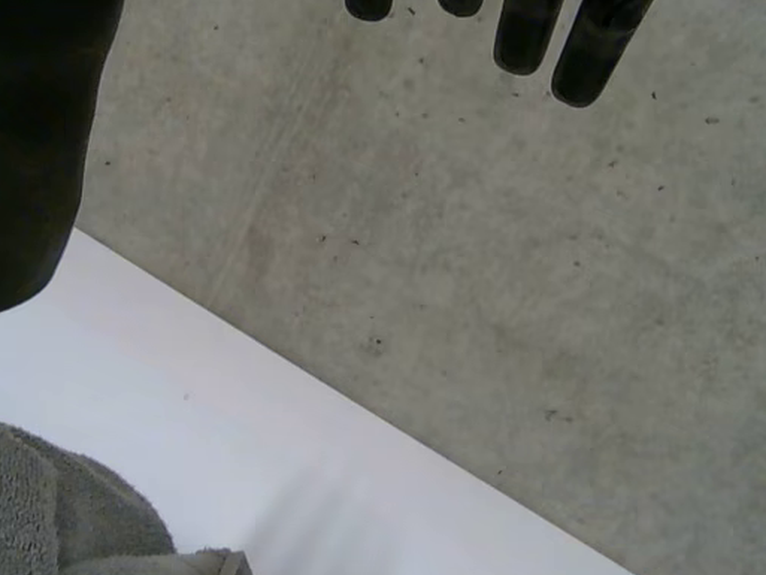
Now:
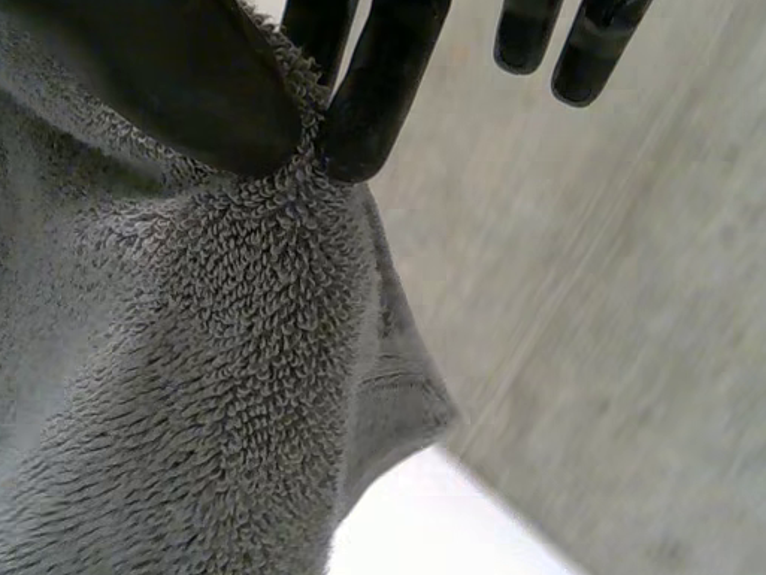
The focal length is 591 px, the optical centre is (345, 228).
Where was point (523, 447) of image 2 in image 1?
[261, 284]
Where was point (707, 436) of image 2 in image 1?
[398, 251]
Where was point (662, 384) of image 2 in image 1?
[365, 214]
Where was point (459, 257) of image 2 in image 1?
[192, 121]
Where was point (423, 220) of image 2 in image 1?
[154, 86]
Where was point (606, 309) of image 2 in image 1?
[321, 156]
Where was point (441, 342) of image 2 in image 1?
[183, 203]
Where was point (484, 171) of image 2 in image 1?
[208, 33]
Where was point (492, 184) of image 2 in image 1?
[216, 46]
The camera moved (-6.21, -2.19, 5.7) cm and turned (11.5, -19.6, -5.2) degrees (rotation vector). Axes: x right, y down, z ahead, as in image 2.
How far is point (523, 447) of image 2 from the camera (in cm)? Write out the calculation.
Match in image 1: (261, 284)
Lens distortion: small
Without the rotation = (261, 284) rotated by (-11.5, 19.6, 5.2) degrees = (456, 411)
Shift in x = 456 - 523 = -67 px
Pixels from centre = 456 - 345 = 111 px
Depth = (focal length * move right - pixels from centre * move ahead) / shift = (591 * (-6.21) - 111 * 5.7) / (-67) = (-3670.11 - 632.7) / (-67) = -4302.81 / (-67) = 64.2 cm
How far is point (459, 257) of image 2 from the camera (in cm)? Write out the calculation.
Match in image 1: (192, 121)
Lens distortion: small
Without the rotation = (192, 121) rotated by (-11.5, 19.6, 5.2) degrees = (403, 239)
Shift in x = 403 - 459 = -56 px
Pixels from centre = 403 - 345 = 58 px
Depth = (focal length * move right - pixels from centre * move ahead) / shift = (591 * (-6.21) - 58 * 5.7) / (-56) = (-3670.11 - 330.6) / (-56) = -4000.71 / (-56) = 71.4 cm
